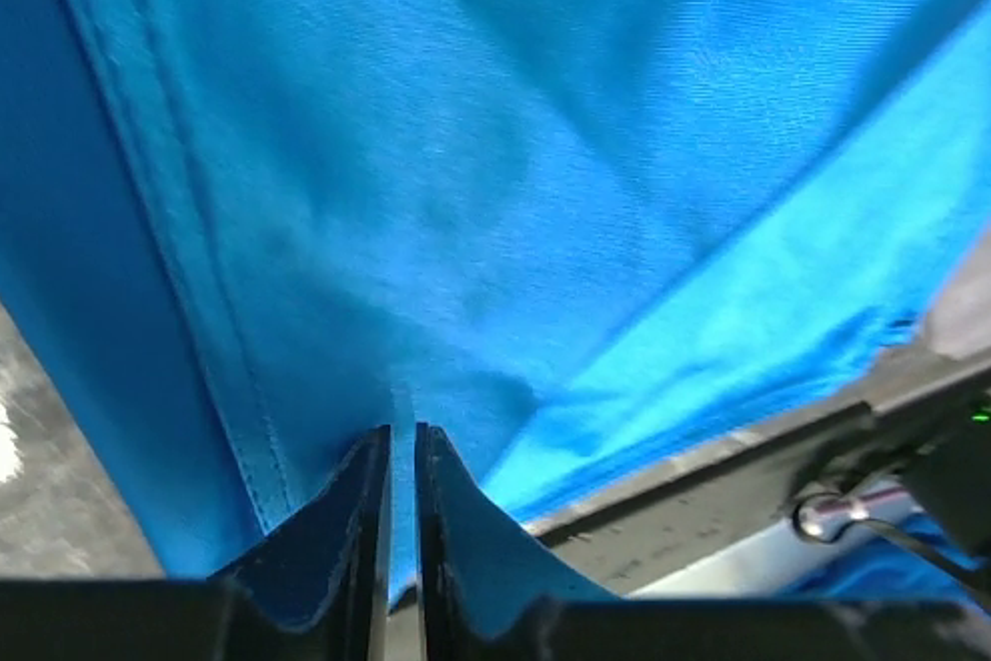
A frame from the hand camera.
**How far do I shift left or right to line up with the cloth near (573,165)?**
Right 2.9 centimeters.

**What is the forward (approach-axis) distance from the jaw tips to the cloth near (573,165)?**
About 2.8 centimeters.

